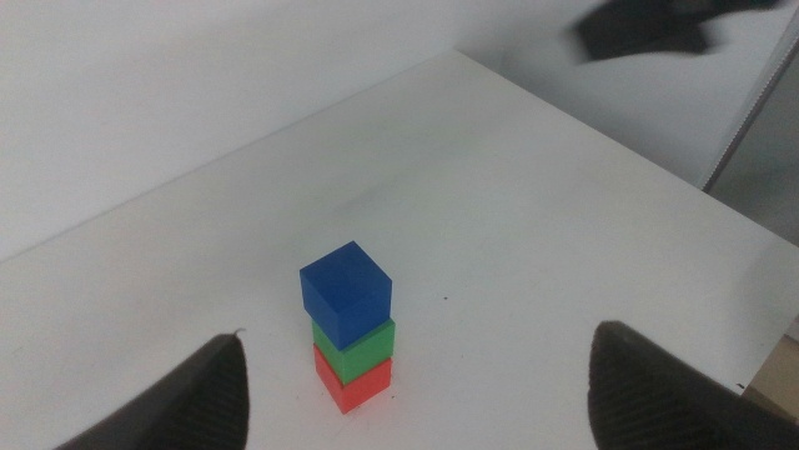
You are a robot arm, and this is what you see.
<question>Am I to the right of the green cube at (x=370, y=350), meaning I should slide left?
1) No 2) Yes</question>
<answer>2</answer>
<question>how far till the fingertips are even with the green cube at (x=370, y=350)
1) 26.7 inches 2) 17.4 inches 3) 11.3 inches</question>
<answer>3</answer>
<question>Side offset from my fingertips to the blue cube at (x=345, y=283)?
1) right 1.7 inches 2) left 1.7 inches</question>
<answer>2</answer>
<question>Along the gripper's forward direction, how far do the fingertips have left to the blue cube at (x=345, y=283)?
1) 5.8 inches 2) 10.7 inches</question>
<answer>2</answer>
